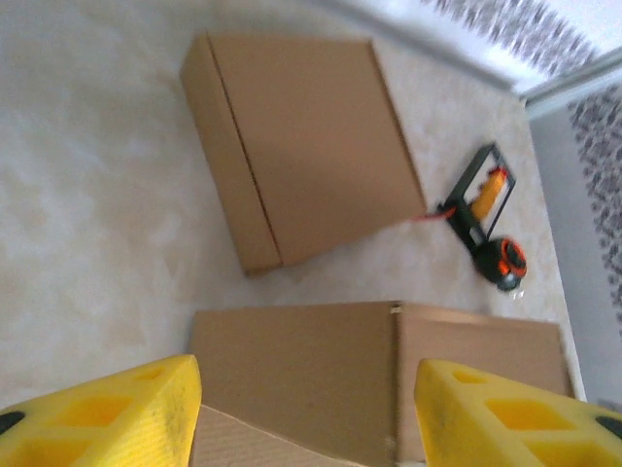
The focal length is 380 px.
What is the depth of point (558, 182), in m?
0.660
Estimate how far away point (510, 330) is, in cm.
17.6
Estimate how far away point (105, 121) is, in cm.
23.7
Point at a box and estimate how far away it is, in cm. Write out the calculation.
Location: (298, 128)
Edges: (268, 36), (337, 244)
Apparent size = √((337 - 268)² + (244 - 36)²) = 219 px
Actual size ≈ 15.0 cm
Distance = focal length × actual size / apparent size = 380 × 15.0 / 219 = 26.0 cm
